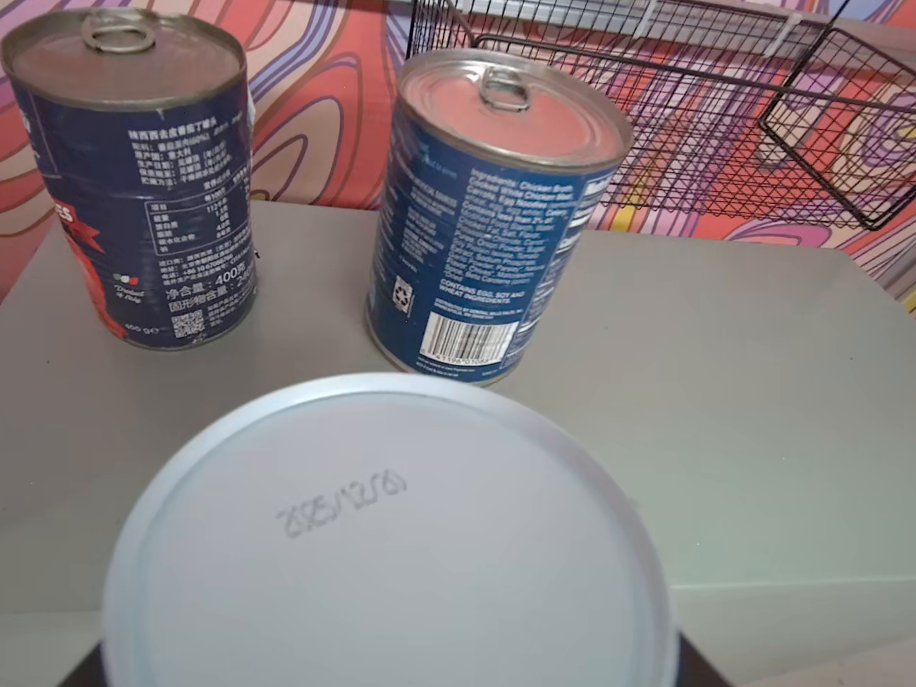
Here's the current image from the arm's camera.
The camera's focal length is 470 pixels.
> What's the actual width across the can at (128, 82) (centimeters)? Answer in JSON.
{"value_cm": 7.0}
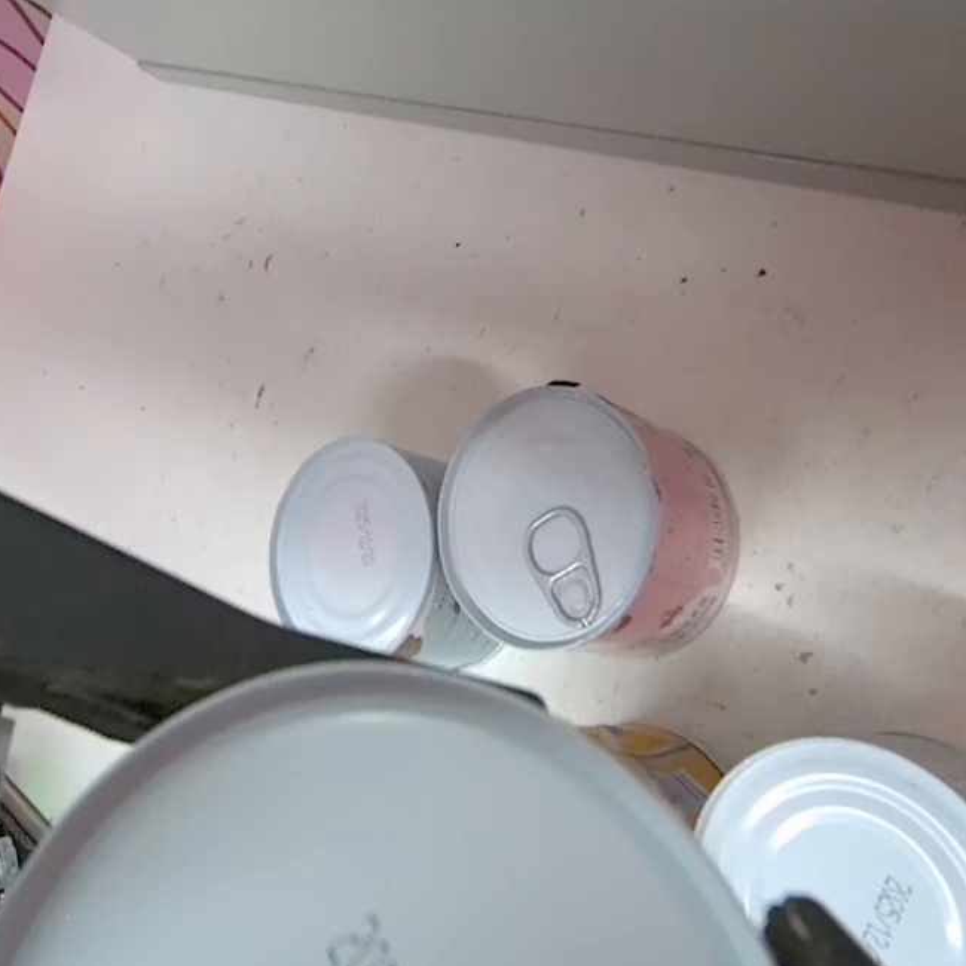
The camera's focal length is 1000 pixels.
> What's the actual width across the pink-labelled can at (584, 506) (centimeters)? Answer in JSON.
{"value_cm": 9.2}
